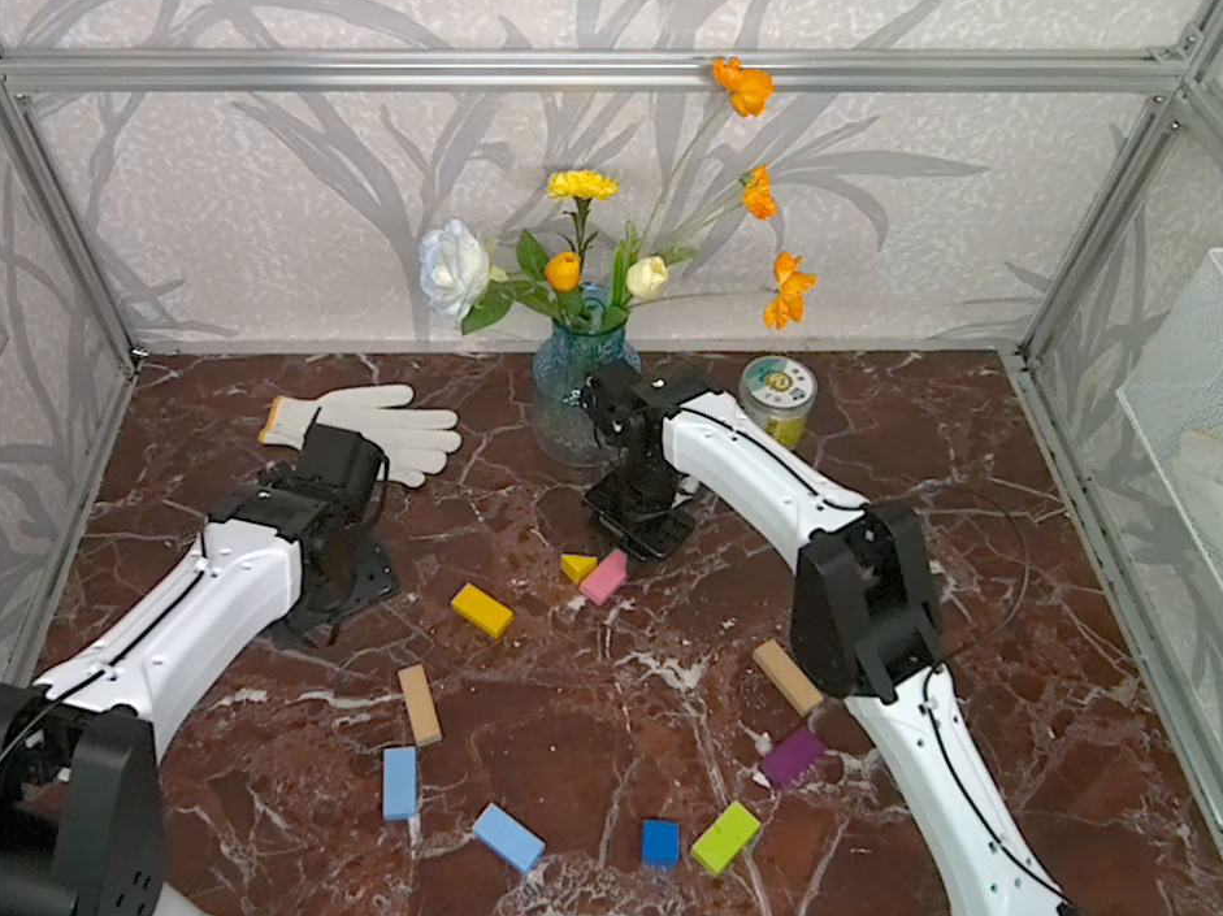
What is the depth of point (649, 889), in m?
0.823
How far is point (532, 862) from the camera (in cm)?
83.0
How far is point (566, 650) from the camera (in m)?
0.968
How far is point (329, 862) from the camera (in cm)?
83.9
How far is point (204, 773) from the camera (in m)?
0.898
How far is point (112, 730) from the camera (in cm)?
44.9
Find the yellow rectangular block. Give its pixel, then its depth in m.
(485, 613), 0.987 m
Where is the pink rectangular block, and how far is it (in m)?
(608, 577), 1.009 m
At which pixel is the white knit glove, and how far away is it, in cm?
(416, 443), 115.1 cm
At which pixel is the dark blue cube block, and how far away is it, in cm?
(662, 839), 84.9 cm
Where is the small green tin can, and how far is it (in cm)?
(776, 391), 107.5 cm
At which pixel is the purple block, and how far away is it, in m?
(789, 760), 0.890 m
